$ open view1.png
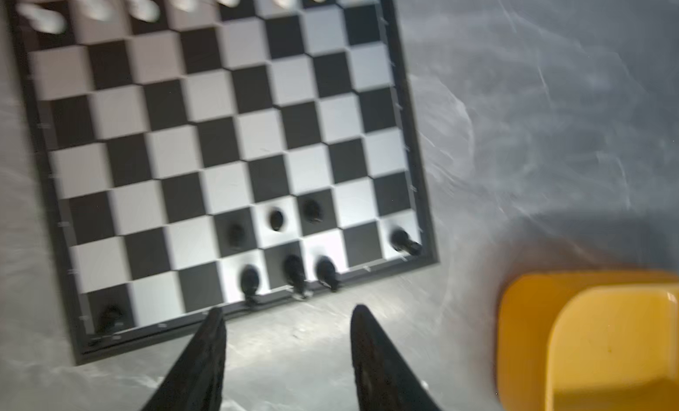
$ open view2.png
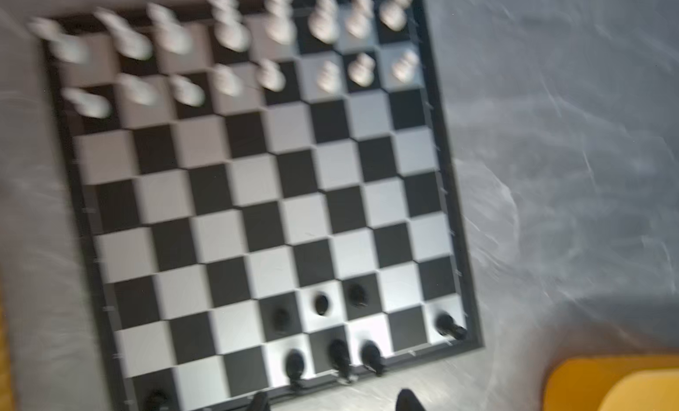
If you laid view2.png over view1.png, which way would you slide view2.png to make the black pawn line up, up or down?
Up.

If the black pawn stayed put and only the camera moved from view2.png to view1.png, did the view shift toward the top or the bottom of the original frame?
The bottom.

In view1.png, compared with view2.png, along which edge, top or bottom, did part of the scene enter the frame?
Bottom.

